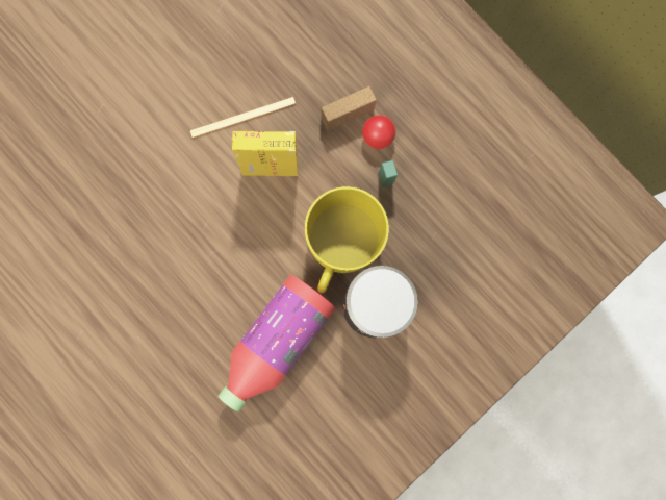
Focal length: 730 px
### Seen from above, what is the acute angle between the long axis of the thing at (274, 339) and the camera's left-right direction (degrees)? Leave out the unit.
53

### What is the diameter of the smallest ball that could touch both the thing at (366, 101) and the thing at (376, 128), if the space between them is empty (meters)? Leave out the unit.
0.01

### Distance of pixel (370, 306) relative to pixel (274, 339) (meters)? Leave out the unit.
0.12

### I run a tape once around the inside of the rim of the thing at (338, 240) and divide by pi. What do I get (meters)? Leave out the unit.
0.09

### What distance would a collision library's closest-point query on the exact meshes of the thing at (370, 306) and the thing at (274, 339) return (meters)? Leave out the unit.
0.01

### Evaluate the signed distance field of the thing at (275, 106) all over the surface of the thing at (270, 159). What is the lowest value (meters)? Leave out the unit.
0.04

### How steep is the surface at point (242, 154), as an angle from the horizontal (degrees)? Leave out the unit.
89

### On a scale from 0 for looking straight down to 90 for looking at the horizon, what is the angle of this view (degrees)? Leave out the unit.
7

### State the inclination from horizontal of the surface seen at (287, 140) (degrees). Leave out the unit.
0

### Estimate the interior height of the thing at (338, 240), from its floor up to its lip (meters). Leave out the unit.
0.07

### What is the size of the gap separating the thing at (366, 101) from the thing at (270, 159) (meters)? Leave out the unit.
0.05

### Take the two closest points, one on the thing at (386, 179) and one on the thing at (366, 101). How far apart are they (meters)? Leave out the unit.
0.07

